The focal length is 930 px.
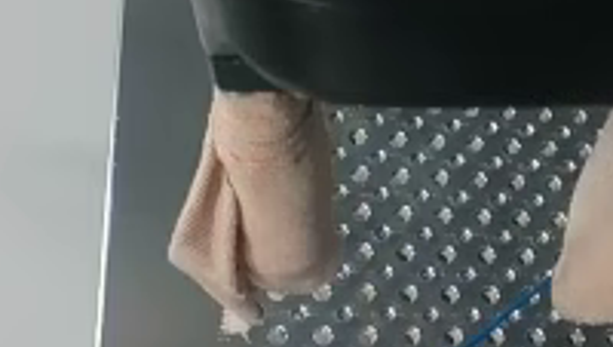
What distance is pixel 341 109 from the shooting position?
0.457m

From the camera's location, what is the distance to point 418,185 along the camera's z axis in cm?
44.5

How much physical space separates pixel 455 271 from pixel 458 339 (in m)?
0.032

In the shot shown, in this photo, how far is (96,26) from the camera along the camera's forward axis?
1.531 feet

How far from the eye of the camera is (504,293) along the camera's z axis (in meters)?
0.426

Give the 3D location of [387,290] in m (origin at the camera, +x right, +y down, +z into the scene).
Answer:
(0.037, 0.053, 0.419)

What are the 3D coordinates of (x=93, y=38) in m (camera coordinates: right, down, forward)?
(-0.102, -0.065, 0.464)

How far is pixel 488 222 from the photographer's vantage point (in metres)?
0.441

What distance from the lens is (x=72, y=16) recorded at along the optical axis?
0.466 meters

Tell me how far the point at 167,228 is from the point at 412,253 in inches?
4.41

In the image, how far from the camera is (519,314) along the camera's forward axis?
0.423 metres

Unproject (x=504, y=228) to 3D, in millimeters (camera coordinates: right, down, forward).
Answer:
(95, 27, 442)

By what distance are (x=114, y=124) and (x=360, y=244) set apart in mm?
126

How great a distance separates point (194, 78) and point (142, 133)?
0.039m

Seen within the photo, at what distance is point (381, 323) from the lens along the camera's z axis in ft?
1.349

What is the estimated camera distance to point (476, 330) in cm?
41.7
